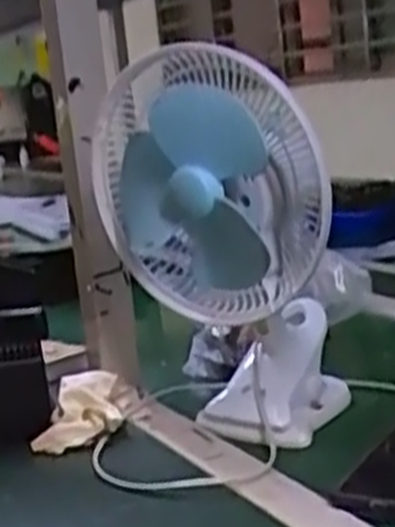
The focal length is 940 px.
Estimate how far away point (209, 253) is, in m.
0.664
